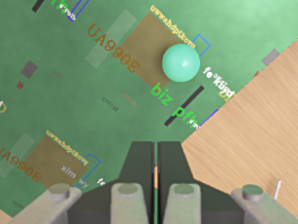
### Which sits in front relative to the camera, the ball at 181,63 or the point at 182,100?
ball at 181,63

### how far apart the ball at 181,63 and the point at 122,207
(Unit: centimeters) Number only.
26.9

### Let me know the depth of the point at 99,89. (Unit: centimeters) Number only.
37.5

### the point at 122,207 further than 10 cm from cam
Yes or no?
no

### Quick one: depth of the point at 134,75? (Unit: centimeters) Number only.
36.8

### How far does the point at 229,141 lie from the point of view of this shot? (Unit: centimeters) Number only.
38.6

